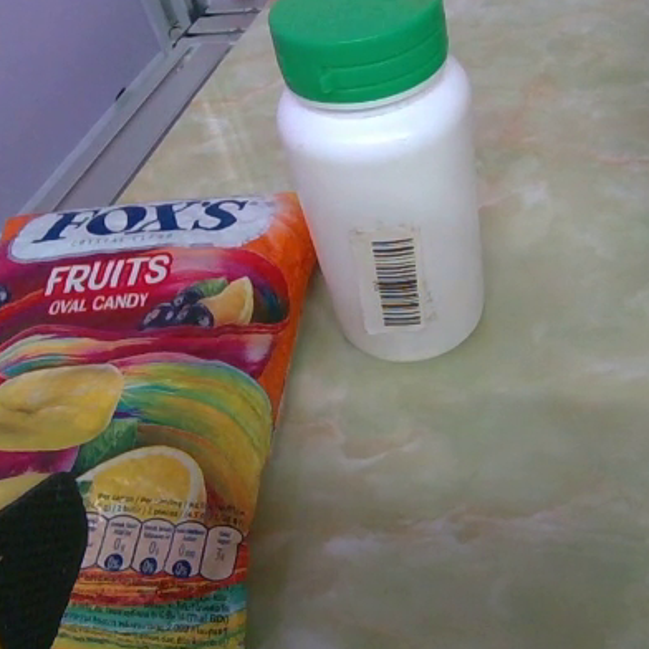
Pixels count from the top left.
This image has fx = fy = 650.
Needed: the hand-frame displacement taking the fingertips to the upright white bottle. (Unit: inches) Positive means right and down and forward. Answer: [-0.2, -0.6, 2.9]
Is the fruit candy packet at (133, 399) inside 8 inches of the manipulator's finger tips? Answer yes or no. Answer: Yes.
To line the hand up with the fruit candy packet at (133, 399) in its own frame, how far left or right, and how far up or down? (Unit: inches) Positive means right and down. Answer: [-2.8, 1.6]
